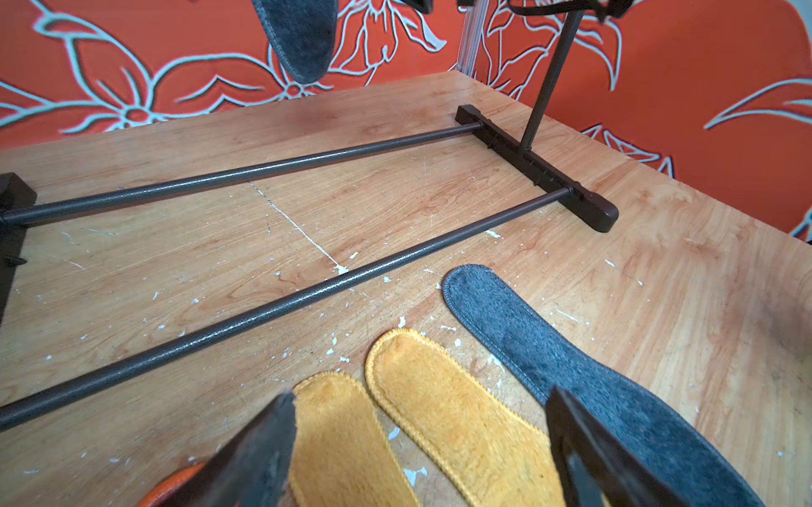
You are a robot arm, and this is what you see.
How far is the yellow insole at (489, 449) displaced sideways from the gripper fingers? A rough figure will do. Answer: 5 centimetres right
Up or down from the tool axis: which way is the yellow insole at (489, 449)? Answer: down
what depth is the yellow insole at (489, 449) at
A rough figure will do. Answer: 19 centimetres
